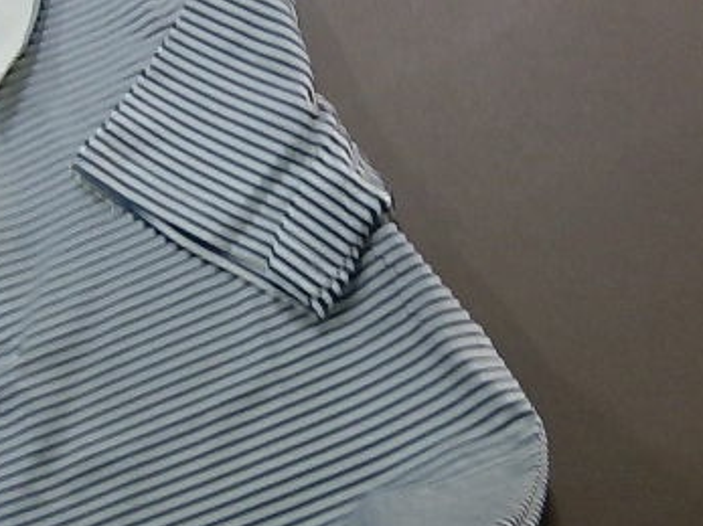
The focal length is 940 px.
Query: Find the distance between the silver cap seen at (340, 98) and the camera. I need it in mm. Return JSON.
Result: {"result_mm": null}
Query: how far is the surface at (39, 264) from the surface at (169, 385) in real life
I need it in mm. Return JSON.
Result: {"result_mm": 100}
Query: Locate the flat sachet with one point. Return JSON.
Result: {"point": null}
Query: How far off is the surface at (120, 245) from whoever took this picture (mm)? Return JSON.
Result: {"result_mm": 477}
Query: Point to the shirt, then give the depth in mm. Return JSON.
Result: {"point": [88, 411], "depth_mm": 454}
